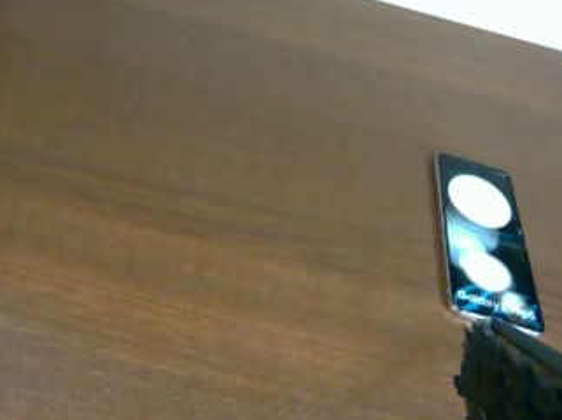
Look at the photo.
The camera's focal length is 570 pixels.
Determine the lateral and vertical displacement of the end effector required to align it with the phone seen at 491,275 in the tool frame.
right by 21.6 cm, down by 20.9 cm

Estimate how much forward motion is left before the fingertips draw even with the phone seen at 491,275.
approx. 27.6 cm

